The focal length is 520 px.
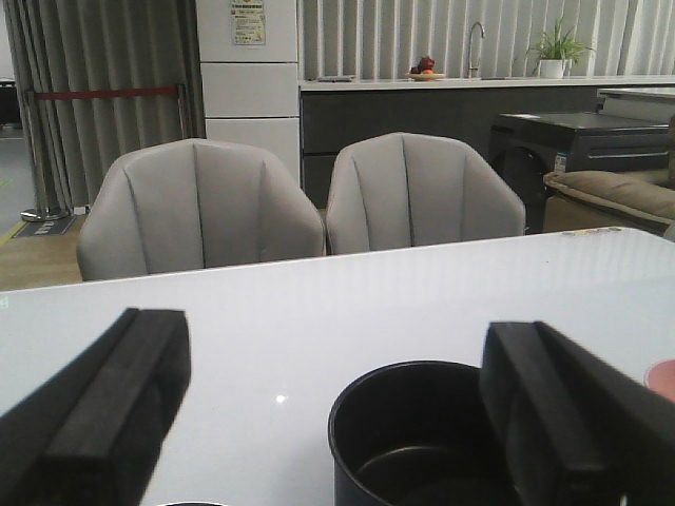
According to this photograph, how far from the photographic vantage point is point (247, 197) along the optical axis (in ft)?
3.784

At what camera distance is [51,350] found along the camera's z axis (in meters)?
0.633

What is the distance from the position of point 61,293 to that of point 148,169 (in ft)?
1.292

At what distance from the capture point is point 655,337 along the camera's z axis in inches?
26.16

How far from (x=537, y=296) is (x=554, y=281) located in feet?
0.227

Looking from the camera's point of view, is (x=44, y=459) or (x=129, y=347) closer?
(x=44, y=459)

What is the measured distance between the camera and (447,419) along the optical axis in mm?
454

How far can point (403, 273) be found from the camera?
2.826ft

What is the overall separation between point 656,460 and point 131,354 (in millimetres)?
82

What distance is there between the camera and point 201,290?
80.0cm

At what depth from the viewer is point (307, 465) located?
452mm

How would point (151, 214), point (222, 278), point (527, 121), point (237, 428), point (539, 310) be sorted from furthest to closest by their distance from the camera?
point (527, 121)
point (151, 214)
point (222, 278)
point (539, 310)
point (237, 428)

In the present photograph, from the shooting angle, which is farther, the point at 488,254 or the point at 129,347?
the point at 488,254

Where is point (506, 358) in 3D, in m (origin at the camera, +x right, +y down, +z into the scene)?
(0.031, 0.024, 0.096)

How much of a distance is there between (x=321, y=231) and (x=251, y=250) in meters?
0.170

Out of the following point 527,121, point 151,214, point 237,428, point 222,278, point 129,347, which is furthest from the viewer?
point 527,121

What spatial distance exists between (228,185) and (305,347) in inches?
23.79

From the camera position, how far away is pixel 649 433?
0.070 meters

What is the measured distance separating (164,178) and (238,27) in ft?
7.514

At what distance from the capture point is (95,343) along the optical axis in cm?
9.4

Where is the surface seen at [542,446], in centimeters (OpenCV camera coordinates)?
(3.1, 3.3, 8.0)

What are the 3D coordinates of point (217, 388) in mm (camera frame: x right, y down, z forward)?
(-130, 171, 561)
